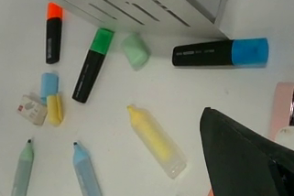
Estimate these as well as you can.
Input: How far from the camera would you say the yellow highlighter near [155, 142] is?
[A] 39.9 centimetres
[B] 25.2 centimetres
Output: [A] 39.9 centimetres
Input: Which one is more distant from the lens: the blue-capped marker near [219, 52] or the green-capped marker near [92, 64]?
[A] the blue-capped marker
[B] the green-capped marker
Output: [B] the green-capped marker
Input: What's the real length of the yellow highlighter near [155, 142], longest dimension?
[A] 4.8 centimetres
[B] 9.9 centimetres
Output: [B] 9.9 centimetres
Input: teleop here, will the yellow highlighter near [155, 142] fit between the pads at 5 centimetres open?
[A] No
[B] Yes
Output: [B] Yes
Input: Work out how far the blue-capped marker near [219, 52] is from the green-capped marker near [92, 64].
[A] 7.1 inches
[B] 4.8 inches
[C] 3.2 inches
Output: [A] 7.1 inches
